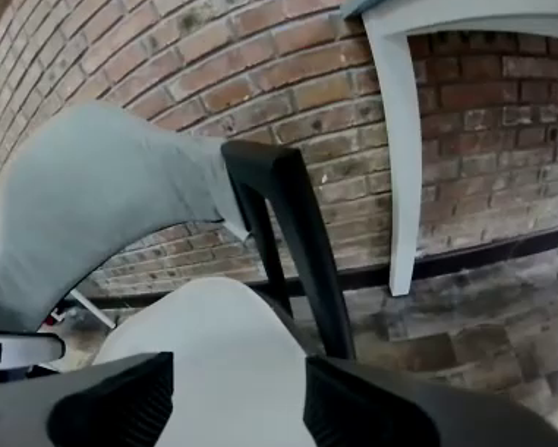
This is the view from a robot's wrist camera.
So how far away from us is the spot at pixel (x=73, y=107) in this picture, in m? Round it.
Approx. 0.25 m.
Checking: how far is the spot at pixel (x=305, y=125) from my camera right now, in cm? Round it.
Approx. 46 cm.
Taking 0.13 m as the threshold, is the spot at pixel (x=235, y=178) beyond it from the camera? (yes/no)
Yes.
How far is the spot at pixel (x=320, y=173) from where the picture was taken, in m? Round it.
Approx. 0.53 m.
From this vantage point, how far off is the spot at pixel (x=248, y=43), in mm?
Approx. 370 mm.
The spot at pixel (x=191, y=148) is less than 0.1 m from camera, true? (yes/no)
No.
